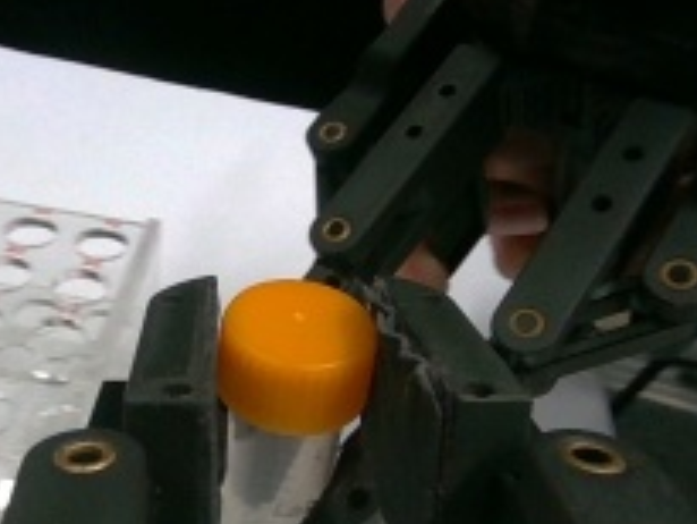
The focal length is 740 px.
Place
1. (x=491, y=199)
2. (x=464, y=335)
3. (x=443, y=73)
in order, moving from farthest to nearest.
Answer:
(x=491, y=199) > (x=443, y=73) > (x=464, y=335)

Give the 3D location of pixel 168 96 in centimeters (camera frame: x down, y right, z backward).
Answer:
(-11.1, -12.2, -49.3)

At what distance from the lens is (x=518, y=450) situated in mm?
76

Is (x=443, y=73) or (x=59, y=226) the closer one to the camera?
(x=443, y=73)

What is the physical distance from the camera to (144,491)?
0.062m

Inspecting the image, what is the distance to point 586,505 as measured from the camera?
0.066 m

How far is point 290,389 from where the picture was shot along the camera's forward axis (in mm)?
84

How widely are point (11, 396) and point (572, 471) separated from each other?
197 mm

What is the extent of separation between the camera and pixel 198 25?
3.115 ft

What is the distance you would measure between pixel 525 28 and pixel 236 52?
0.850 m

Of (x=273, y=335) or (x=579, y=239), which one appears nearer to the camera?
(x=273, y=335)

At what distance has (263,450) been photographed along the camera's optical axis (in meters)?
0.091

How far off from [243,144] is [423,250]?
31.0 cm

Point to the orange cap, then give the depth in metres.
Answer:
(294, 355), 0.085 metres

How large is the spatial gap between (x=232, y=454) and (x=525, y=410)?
0.039 m

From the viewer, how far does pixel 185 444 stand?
7.2cm

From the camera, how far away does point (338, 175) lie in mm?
150

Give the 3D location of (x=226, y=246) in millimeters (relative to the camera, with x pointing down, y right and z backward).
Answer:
(-8, -62, -368)
